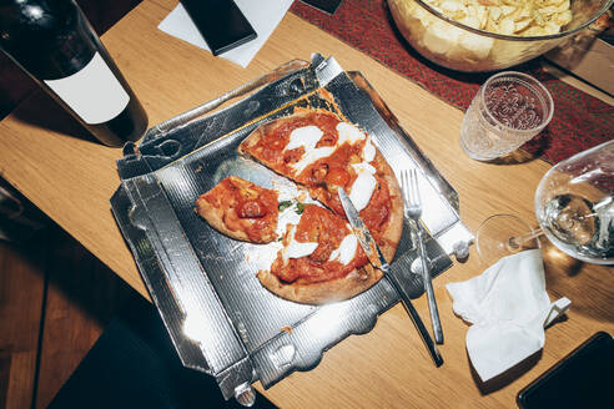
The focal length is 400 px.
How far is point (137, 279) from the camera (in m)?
0.441
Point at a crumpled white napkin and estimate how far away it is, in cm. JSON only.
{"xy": [506, 312], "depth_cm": 42.0}
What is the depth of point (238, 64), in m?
0.535
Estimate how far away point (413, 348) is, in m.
0.428
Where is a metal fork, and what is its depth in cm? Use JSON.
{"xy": [418, 238], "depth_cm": 45.2}
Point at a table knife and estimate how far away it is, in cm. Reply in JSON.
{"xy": [386, 269], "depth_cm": 42.7}
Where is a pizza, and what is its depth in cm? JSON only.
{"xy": [322, 217], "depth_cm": 46.3}
